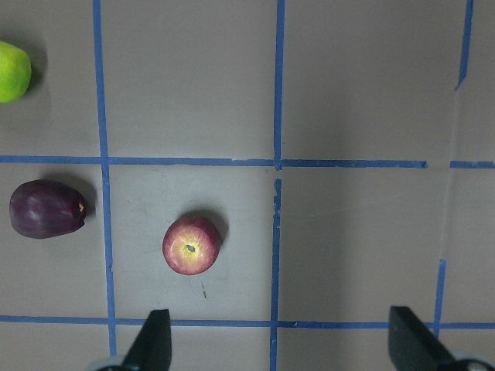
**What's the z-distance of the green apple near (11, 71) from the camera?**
0.423m

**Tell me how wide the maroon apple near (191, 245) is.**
0.072m

